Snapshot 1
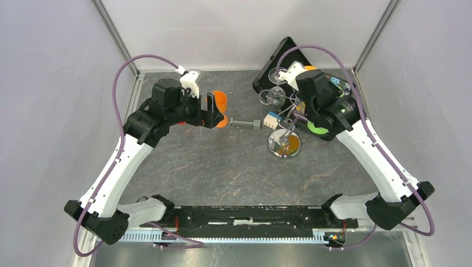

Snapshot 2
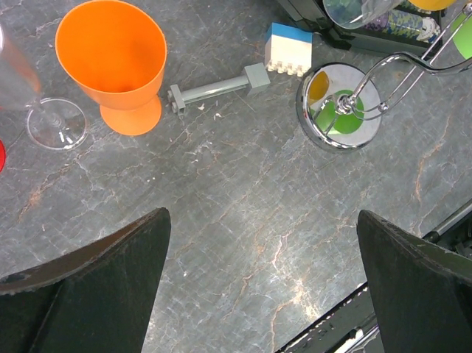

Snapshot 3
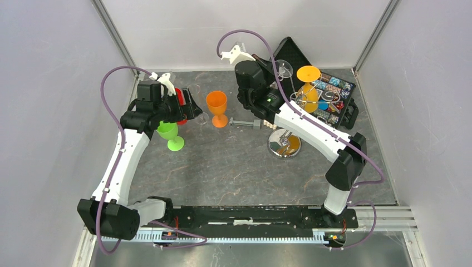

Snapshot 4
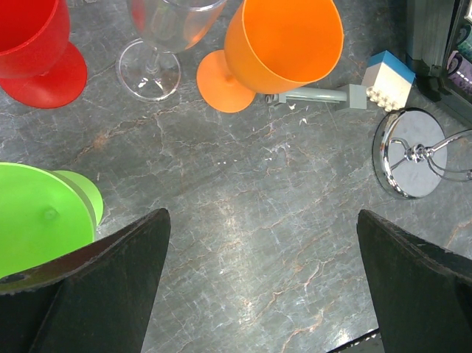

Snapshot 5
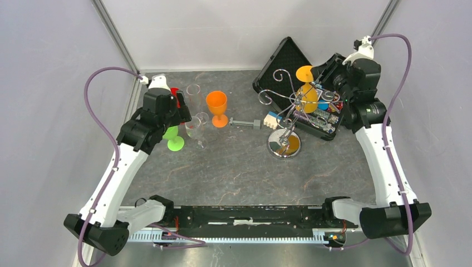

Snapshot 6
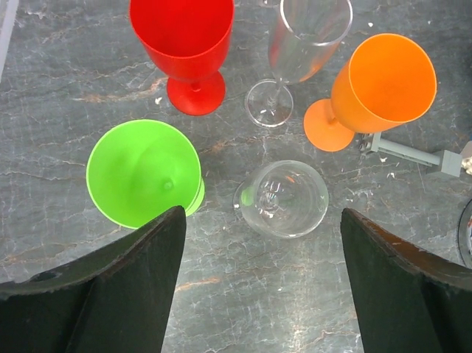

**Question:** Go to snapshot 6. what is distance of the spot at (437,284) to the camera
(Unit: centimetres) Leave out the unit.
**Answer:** 6.3

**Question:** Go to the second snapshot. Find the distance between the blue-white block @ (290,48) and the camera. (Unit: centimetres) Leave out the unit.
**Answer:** 45.8

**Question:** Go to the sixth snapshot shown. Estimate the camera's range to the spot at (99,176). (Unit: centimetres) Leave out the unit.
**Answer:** 25.5

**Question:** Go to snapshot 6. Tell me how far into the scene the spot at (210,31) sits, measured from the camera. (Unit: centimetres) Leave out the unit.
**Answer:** 31.9

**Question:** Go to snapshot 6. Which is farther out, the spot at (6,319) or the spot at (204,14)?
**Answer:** spot at (204,14)

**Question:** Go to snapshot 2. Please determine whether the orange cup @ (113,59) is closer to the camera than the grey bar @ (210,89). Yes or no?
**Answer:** yes

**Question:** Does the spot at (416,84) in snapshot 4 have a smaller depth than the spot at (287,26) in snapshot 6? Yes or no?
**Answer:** no

